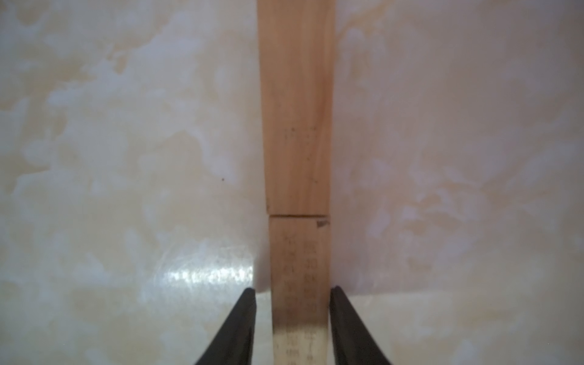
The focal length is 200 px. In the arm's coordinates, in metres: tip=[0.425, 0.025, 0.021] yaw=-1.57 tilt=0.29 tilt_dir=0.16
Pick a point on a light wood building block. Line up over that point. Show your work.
Light wood building block: at (295, 23)
Going straight down, the gripper lands at: (290, 299)
Offset right in the picture ≈ 0.001 m
Offset up in the picture ≈ 0.101 m
Picture right, in the arm's axes = (cos(yaw), sin(yaw)) = (cos(-1.57), sin(-1.57)) = (0.001, -1.000)
Picture up, in the arm's axes = (-sin(yaw), cos(yaw)) = (1.000, 0.001)
Move = offset right × picture right + offset up × picture up = 0.001 × (0.001, -1.000) + 0.101 × (1.000, 0.001) = (0.101, -0.001) m
New position = tip + move = (0.425, 0.025) + (0.101, -0.001) = (0.526, 0.024) m
Length of the move = √(0.101² + (-0.001)²) = 0.101 m
Lined up to begin with (within 0.02 m)? 0.101 ≥ 0.02, so no
